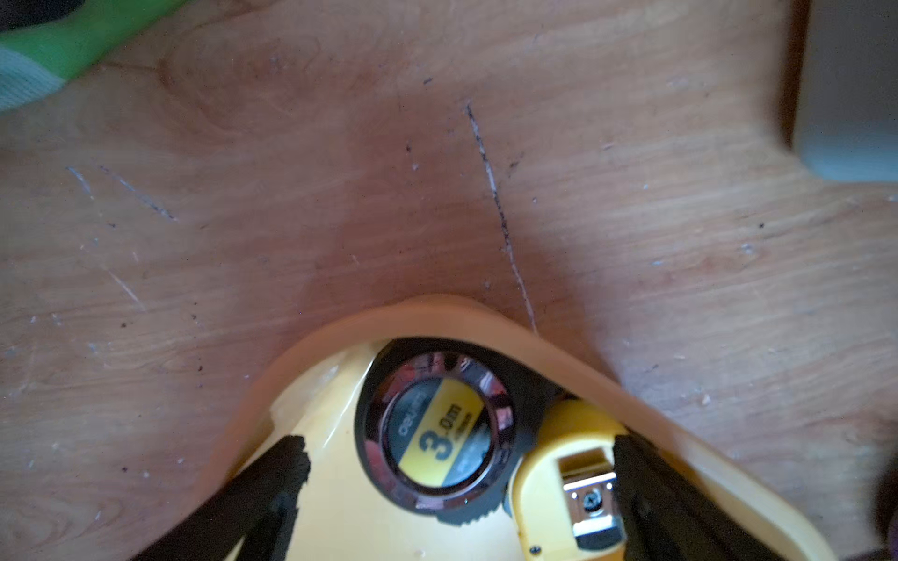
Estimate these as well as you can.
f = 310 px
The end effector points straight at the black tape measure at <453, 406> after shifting 0.1 centimeters to the right and 0.8 centimeters up.
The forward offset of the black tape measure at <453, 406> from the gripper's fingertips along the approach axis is 1.0 centimeters.
